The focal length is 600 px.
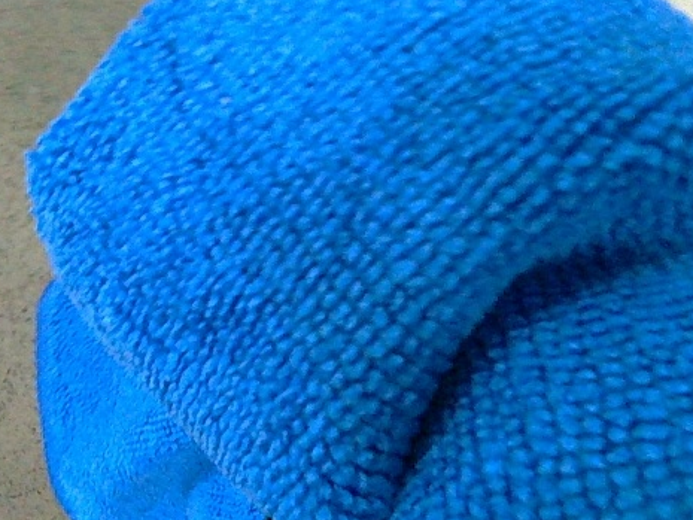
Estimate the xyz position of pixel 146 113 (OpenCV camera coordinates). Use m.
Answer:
(-0.023, -0.017, 0.067)

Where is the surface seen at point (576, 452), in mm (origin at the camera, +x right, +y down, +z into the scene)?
(21, 18, 55)

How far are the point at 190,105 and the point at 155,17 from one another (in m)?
0.013

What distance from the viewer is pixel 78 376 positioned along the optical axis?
0.123m

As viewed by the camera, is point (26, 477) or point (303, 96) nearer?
point (303, 96)

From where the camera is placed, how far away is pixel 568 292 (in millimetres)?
62

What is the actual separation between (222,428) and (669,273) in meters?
0.049

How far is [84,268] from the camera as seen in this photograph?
2.66 inches

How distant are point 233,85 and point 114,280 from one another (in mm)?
26

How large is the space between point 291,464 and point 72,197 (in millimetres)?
40

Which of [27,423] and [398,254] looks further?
[27,423]

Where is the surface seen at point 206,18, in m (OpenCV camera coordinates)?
(-0.016, -0.028, 0.068)

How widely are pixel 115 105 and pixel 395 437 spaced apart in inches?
1.93

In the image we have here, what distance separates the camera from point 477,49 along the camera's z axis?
0.063 m

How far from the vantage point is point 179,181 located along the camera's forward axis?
65 millimetres

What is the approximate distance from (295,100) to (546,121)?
26mm

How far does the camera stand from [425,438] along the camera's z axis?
0.198 feet

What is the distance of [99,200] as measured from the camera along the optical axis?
0.067m

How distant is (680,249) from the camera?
0.063m

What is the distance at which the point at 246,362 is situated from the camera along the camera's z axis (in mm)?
62

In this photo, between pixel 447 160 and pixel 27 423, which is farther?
pixel 27 423
